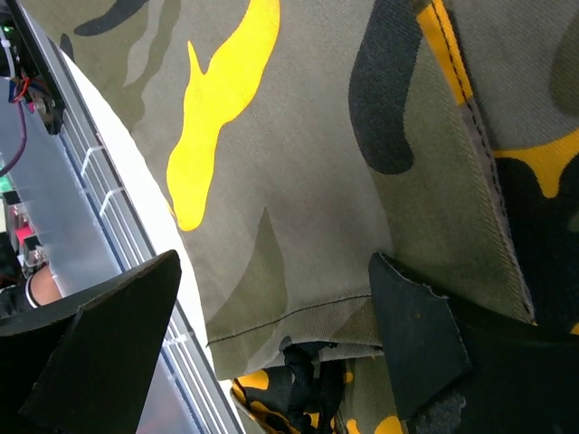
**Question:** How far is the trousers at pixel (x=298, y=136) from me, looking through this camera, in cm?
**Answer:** Depth: 14.5 centimeters.

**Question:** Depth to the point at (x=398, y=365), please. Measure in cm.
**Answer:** It's about 11.4 centimeters away.

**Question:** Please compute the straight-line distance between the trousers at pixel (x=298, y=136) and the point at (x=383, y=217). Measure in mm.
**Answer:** Just about 48 millimeters.

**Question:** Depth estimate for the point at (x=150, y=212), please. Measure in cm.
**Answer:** 30.2 centimeters from the camera.

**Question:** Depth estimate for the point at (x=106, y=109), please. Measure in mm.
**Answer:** The camera is 299 millimeters from the point at (x=106, y=109).

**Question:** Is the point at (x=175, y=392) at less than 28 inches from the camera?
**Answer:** yes

